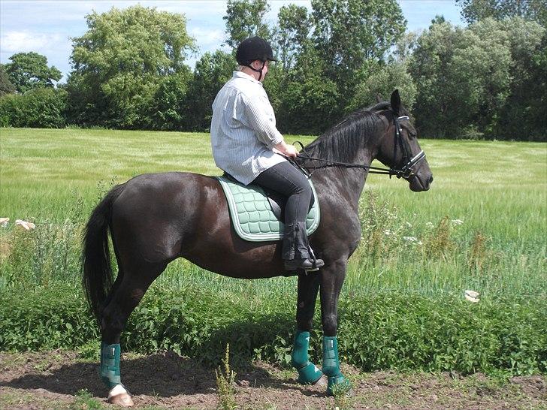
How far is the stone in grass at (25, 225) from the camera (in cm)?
800.0
